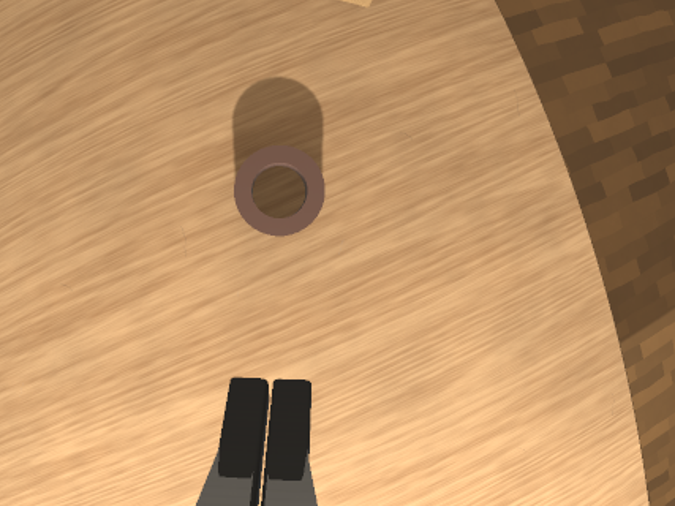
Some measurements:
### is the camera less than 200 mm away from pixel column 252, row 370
Nope.

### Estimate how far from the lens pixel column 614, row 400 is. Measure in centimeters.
35.8 cm.

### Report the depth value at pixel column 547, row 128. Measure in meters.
0.338 m.

